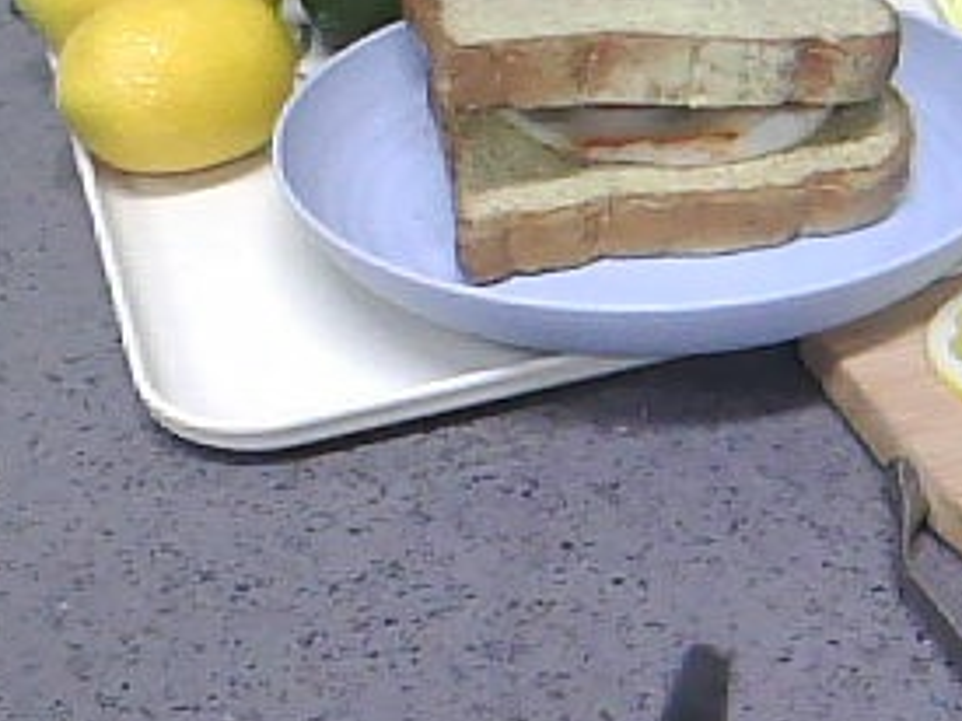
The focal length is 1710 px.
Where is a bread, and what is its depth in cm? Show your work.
Pixel: (533, 33)
Edge pixels: (421, 37), (897, 31)
Size in the image = √((897 - 421)² + (37 - 31)²) = 476 px
True size ≈ 13.3 cm
Distance from the camera = focal length · true size / size in the image = 1710 · 13.3 / 476 = 47.8 cm
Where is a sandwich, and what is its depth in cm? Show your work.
Pixel: (634, 110)
Edge pixels: (439, 125), (894, 68)
Size in the image = √((894 - 439)² + (125 - 68)²) = 459 px
True size ≈ 13.9 cm
Distance from the camera = focal length · true size / size in the image = 1710 · 13.9 / 459 = 51.8 cm
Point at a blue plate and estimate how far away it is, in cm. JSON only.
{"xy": [355, 145], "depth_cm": 53.6}
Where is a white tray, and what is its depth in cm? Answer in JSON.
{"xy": [253, 348], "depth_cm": 48.2}
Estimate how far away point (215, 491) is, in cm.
43.8
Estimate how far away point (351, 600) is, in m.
0.409
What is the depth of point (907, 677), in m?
0.391
